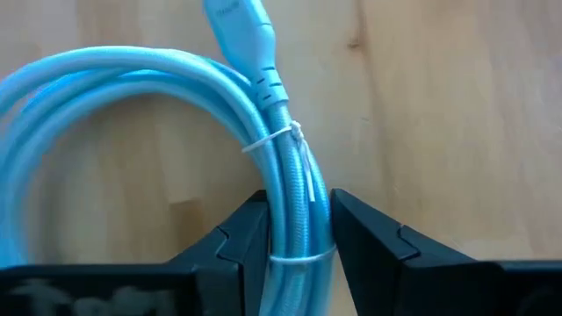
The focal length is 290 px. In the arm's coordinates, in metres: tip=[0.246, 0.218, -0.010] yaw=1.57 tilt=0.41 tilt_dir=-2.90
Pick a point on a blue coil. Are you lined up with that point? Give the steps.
Blue coil: at (297, 230)
Spot straight below the gripper: (307, 205)
Gap right in the picture ≈ -0.003 m
Gap up in the picture ≈ -0.006 m
Picture right, in the arm's axes = (cos(yaw), sin(yaw)) = (cos(1.57), sin(1.57)) = (0.001, 1.000)
Picture up, in the arm's axes = (-sin(yaw), cos(yaw)) = (-1.000, 0.001)
Move = gap right × picture right + gap up × picture up = -0.003 × (0.001, 1.000) + (-0.006) × (-1.000, 0.001) = (0.006, -0.003) m
Target = tip + move = (0.246, 0.218) + (0.006, -0.003) = (0.252, 0.215) m
Length of the move = √(0.006² + (-0.003)²) = 0.007 m
Lined up (within 0.02 m)? 0.007 < 0.02, so yes
